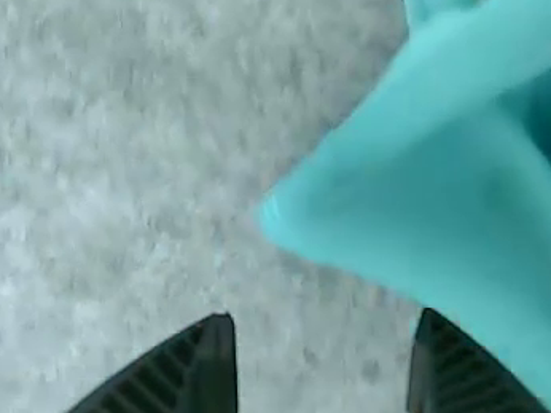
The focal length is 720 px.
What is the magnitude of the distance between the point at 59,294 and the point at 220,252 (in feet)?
0.148

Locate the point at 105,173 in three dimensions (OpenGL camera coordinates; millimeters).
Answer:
(-44, 9, -189)

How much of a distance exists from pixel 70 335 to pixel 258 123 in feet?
0.253

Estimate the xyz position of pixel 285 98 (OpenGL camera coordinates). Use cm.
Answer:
(0.3, 2.8, -18.3)

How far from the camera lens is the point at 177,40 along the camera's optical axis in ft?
0.599

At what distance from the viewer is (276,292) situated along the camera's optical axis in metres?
0.191

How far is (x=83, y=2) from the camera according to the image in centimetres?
18.2

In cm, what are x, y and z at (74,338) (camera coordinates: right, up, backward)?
(-5.5, -3.6, -19.6)

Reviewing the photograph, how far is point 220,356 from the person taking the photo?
0.123m

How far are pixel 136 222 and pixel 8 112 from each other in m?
0.043

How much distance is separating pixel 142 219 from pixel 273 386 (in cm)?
5.7

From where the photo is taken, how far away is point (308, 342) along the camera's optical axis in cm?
19.3

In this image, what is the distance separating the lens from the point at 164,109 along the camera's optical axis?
0.185 meters

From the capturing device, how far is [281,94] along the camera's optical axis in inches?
7.21

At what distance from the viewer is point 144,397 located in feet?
0.355

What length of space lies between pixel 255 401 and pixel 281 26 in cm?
10.0

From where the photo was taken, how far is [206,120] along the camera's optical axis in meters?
0.185
